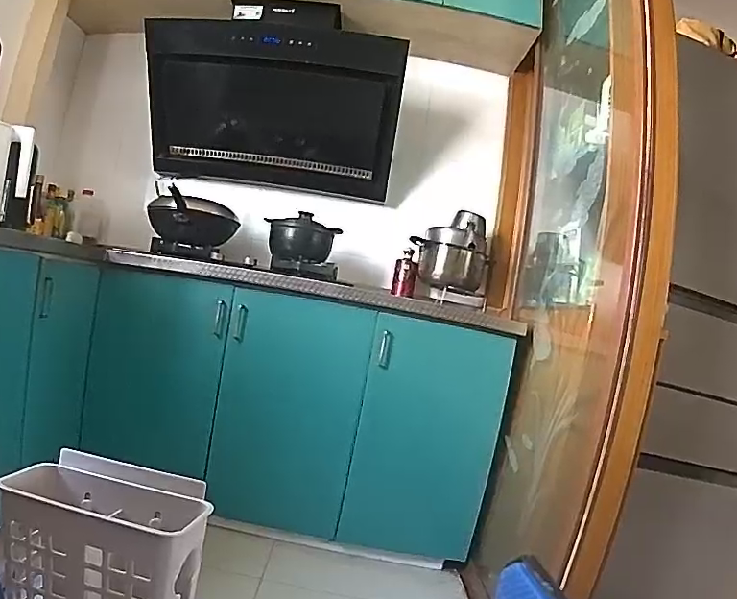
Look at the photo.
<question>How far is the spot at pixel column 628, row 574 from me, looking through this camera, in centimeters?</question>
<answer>Approx. 154.8 cm.</answer>
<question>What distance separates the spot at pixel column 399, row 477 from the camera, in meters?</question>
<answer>Approx. 1.698 m.</answer>
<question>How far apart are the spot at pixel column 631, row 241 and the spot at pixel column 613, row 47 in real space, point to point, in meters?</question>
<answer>Approx. 0.531 m.</answer>
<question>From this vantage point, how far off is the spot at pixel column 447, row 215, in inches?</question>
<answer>Approx. 88.0 in.</answer>
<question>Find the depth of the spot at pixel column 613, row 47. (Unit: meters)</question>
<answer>Approx. 1.274 m.</answer>
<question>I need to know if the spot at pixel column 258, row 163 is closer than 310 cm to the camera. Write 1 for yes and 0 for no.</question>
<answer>1</answer>
